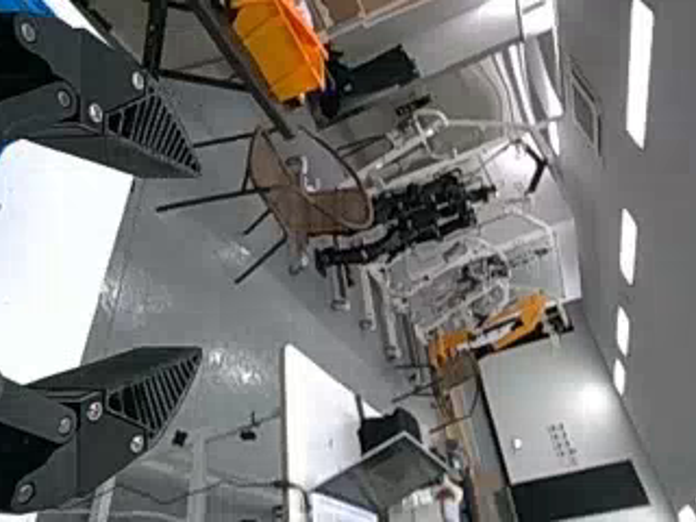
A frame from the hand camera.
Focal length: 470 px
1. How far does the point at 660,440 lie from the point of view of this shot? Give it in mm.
7123 mm.
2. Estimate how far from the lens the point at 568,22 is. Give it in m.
4.663 m.
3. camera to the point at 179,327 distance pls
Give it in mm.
1921 mm.
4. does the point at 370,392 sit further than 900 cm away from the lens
No.
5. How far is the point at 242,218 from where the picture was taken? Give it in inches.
106.7 in.
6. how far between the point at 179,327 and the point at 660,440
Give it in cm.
795.9 cm.
